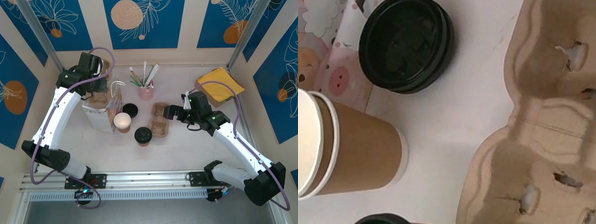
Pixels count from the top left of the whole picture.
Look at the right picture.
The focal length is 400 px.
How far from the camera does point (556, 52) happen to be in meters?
0.270

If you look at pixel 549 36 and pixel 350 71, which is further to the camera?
pixel 350 71

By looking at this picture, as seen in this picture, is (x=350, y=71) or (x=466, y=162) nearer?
(x=466, y=162)

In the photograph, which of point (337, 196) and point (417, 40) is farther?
point (337, 196)

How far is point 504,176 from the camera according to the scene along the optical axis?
0.269 m

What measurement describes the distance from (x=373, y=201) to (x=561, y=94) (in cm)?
21.7

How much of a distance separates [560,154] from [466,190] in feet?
0.231

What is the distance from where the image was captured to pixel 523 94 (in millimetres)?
255

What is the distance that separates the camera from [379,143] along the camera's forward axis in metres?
0.344

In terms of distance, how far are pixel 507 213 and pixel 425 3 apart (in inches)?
7.56

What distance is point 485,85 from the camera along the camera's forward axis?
335 mm

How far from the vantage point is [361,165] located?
0.326 m

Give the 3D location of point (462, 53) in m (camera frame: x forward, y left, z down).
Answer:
(0.357, -0.014, -0.052)

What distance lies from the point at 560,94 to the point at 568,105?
46mm

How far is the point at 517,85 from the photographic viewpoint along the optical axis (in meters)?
0.257

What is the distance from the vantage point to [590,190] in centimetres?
25.4

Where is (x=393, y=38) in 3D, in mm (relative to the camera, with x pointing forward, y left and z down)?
(380, 49, -68)
